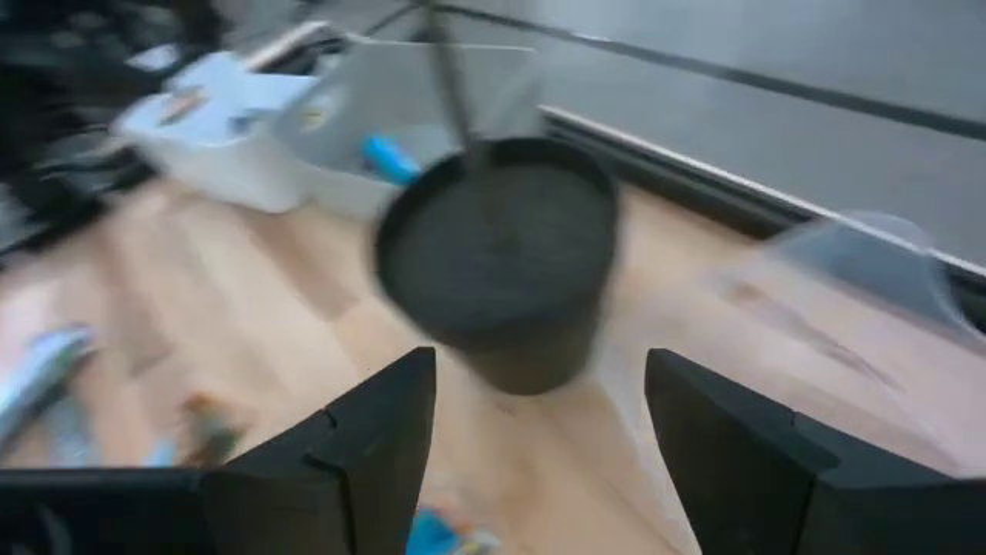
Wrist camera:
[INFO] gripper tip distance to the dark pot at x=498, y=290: 0.117 meters
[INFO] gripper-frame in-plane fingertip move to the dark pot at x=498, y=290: left by 0.010 meters; down by 0.028 meters
